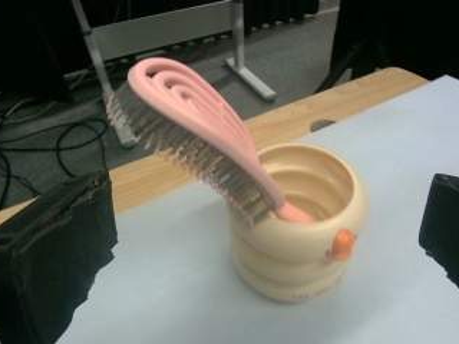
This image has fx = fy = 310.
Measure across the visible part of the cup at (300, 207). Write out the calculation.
Physical size ≈ 12.5 cm
Edge pixels: (259, 291), (329, 151)
Size in pixels = √((329 - 259)² + (291 - 151)²) = 157 px
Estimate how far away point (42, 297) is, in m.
0.061
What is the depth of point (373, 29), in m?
1.320
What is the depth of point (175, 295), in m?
0.265
